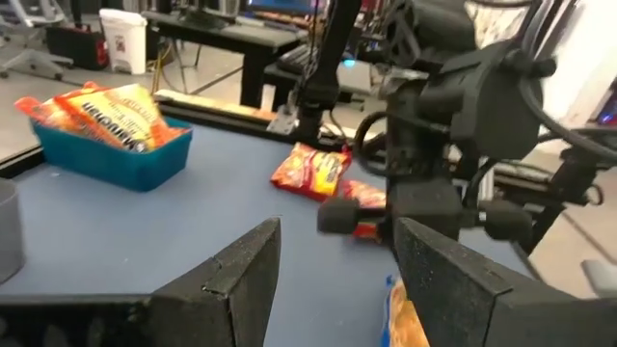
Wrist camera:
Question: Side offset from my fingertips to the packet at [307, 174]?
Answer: Left by 0.018 metres.

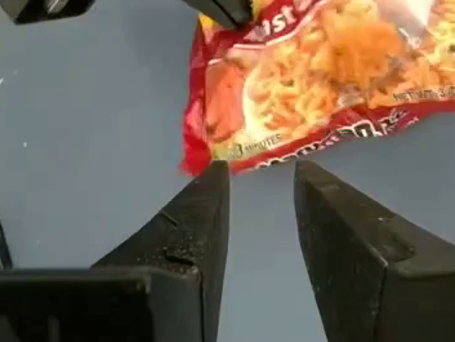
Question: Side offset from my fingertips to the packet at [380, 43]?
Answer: Right by 0.042 metres.

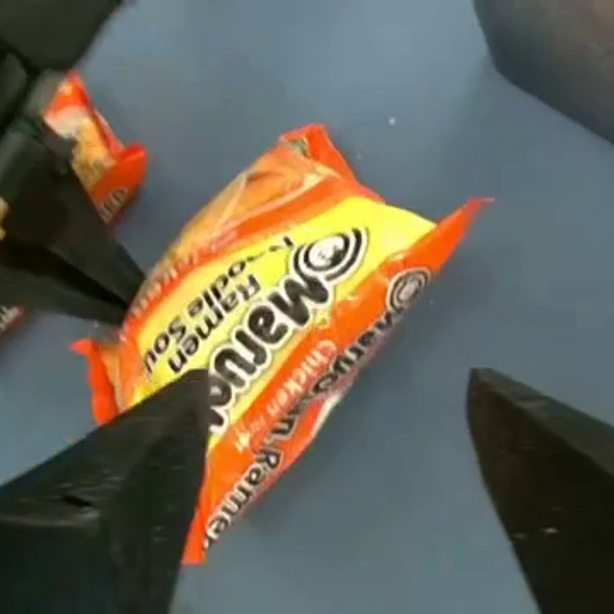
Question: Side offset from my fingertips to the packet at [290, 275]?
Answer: Left by 0.013 metres.

